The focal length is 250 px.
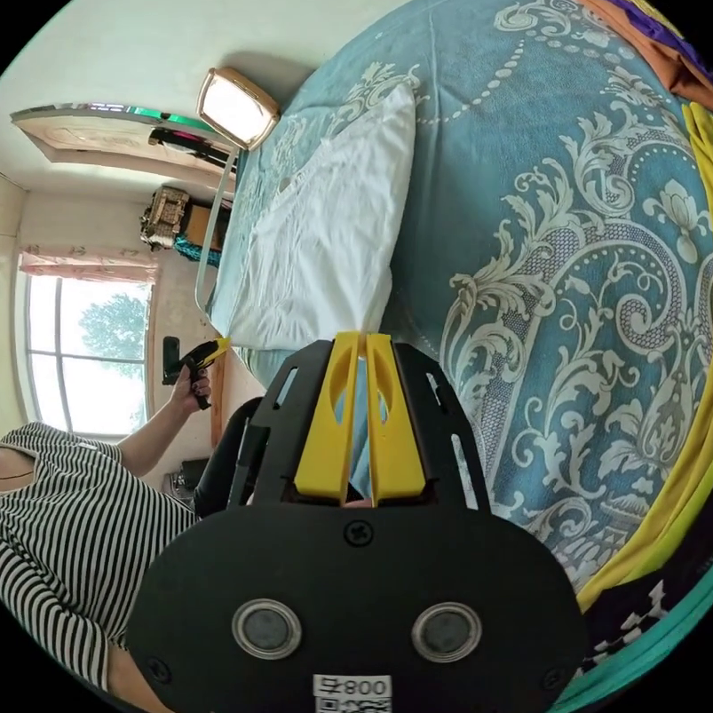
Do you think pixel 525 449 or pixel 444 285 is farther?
pixel 444 285

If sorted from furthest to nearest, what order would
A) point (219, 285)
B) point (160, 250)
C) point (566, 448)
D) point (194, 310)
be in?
1. point (194, 310)
2. point (160, 250)
3. point (219, 285)
4. point (566, 448)

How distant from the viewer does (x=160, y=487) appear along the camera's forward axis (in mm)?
3200

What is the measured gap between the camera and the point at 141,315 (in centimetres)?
271.8

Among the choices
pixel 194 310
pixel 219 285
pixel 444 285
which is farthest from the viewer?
pixel 194 310

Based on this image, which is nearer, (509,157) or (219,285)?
(509,157)

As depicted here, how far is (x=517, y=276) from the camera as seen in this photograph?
0.554ft

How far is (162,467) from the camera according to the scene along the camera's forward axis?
3253 millimetres

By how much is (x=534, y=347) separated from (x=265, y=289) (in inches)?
21.91

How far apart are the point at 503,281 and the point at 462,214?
83mm

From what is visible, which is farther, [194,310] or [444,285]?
[194,310]

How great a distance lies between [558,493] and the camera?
0.130m

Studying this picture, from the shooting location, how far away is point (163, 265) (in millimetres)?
2556

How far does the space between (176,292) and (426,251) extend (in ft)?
12.078

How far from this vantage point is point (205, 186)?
69.60 inches

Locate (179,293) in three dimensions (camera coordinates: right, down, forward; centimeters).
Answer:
(-242.9, -83.0, 283.4)

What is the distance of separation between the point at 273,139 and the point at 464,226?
1.012m

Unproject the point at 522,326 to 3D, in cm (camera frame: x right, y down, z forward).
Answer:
(12.9, -2.2, 16.6)

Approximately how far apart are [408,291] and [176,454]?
187.20 inches

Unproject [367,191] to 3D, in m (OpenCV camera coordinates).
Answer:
(0.014, -0.222, 0.291)

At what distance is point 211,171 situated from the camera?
65.13 inches

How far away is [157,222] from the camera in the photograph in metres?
1.766

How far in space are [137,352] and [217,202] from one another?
3251mm
